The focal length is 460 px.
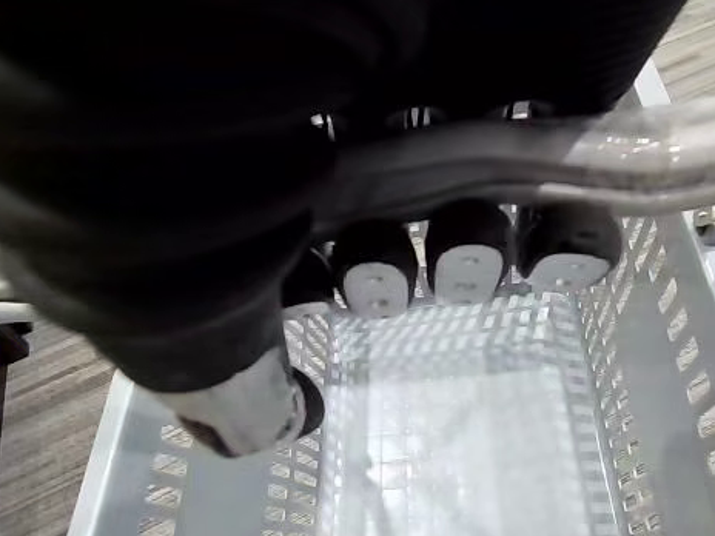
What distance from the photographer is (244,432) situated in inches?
3.44

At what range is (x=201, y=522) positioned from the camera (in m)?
0.203

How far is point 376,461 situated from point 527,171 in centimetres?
32.0

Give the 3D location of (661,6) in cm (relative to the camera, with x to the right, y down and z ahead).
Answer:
(4.0, -3.4, 6.4)

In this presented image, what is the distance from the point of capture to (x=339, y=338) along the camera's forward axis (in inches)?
16.37

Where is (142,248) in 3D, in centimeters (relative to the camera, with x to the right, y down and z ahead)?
(-2.5, -0.2, 5.5)

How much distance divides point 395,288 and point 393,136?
0.030 metres

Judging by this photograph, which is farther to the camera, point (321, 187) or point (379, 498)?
point (379, 498)

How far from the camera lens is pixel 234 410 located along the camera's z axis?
3.20 inches

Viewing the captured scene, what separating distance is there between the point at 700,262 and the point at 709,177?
11.5 centimetres

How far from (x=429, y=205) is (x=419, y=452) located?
1.007 feet

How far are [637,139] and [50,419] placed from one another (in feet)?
3.646

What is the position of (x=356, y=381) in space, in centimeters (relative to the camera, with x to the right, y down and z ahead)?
(-0.1, 9.8, 39.2)

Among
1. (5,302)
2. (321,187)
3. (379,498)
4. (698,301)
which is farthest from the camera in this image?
(379,498)

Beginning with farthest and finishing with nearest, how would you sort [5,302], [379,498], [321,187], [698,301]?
[379,498] → [698,301] → [5,302] → [321,187]

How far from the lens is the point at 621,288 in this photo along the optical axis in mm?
257

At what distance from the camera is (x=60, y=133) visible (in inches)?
1.86

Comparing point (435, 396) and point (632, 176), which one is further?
point (435, 396)

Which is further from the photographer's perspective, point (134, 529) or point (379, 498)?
point (379, 498)

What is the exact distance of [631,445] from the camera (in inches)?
10.06

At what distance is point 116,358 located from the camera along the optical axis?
0.225ft

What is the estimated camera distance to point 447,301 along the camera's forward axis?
10.4 cm

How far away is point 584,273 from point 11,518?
1009 mm
